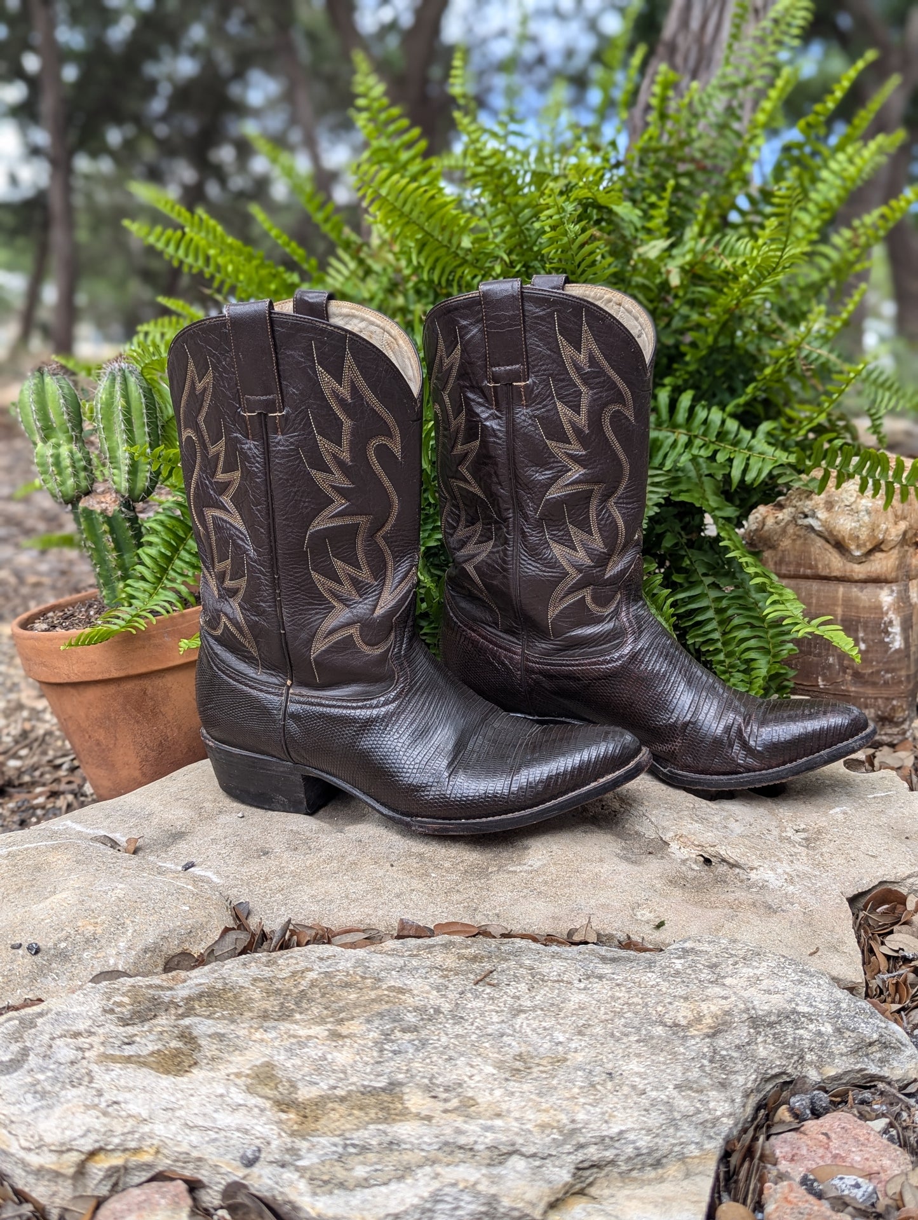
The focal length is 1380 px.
<question>Edge to edge, how wide is the terracotta flower pot located at column 120, row 698?
1. 6.5 inches
2. 3.4 inches</question>
<answer>1</answer>
<question>Does the pair of cowboy boots located at column 510, row 573 measure less than 32 inches from side to side?
1. No
2. Yes</question>
<answer>2</answer>
<question>Does the potted cactus located at column 133, row 575 fit in 2 inches of space side to side?
1. Yes
2. No</question>
<answer>2</answer>
<question>longest dimension the potted cactus located at column 133, row 575
1. 6.8 inches
2. 12.5 inches</question>
<answer>2</answer>
<question>What is the true length of the brown leather cowboy boot located at column 340, row 588, not its size in pixels?
1. 4.4 inches
2. 8.1 inches
3. 15.0 inches
4. 2.4 inches</question>
<answer>3</answer>
<question>Of the pair of cowboy boots located at column 510, row 573 and the rock with pitted texture located at column 840, row 1149, which sits deeper in the scene?
1. the pair of cowboy boots
2. the rock with pitted texture</question>
<answer>1</answer>
